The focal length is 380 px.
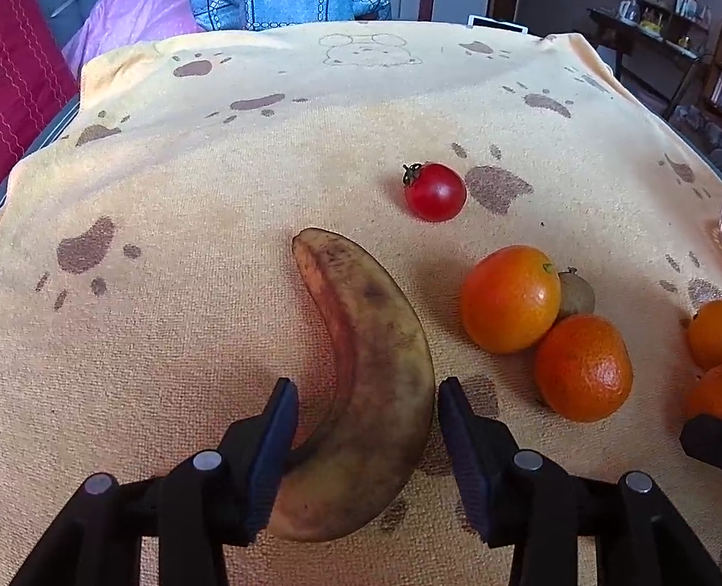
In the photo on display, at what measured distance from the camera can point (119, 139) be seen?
22.4 cm

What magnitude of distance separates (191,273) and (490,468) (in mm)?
143

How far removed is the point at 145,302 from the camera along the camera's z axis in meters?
0.150

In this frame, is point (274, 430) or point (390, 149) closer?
point (274, 430)

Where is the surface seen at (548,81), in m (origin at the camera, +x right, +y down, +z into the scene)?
(0.189, -0.215, 0.313)

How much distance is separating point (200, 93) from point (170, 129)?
0.070 meters

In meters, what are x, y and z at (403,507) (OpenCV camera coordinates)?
(0.013, 0.067, 0.107)

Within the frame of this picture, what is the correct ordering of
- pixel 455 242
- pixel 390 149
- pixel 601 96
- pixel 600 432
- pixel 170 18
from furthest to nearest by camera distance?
pixel 170 18 > pixel 601 96 > pixel 390 149 > pixel 455 242 > pixel 600 432

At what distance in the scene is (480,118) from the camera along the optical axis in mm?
247

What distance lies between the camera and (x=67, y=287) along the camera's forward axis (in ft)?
0.501

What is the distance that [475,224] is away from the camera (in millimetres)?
186

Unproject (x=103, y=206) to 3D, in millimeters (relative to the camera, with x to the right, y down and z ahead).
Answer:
(-151, -50, 184)

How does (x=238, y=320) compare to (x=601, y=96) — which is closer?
(x=238, y=320)

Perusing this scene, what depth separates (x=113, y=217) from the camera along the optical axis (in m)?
0.180

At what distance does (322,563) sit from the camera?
94 mm

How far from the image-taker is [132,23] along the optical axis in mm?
776

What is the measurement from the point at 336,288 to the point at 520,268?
0.062 m

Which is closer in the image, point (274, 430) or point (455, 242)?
point (274, 430)

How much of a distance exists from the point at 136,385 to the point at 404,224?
5.49 inches

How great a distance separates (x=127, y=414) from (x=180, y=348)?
34 millimetres

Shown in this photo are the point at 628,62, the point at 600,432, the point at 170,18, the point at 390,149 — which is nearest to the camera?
the point at 600,432

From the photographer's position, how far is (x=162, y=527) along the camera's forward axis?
0.178 ft
